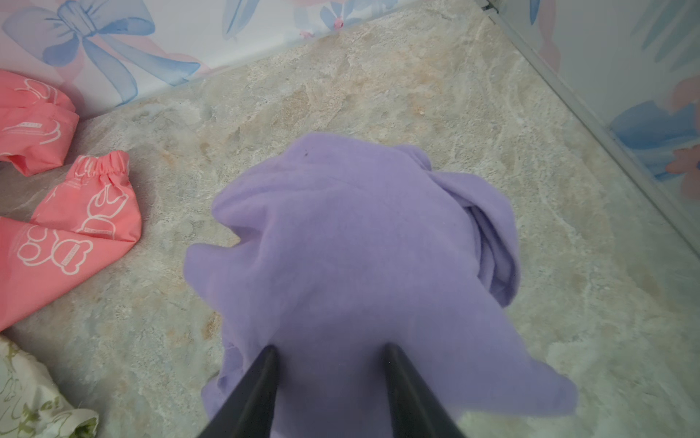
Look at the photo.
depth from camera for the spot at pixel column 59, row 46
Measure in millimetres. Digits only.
276

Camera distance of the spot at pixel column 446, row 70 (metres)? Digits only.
0.273

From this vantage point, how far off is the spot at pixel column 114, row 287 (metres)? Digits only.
0.231

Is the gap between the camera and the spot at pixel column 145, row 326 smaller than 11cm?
nope

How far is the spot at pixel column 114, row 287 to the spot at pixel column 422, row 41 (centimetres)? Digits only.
41.1

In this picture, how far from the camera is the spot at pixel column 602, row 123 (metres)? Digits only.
0.279

